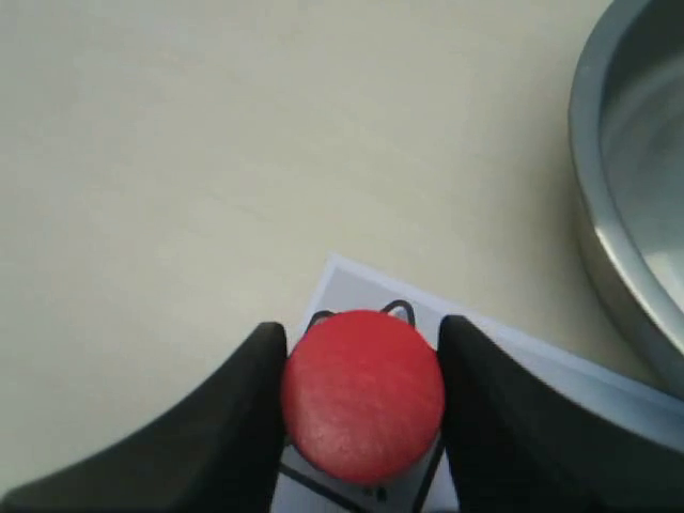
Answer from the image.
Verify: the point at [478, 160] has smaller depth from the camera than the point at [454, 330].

No

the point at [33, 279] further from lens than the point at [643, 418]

Yes

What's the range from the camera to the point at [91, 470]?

It's roughly 62mm from the lens.

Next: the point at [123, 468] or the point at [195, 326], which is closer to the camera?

Going with the point at [123, 468].

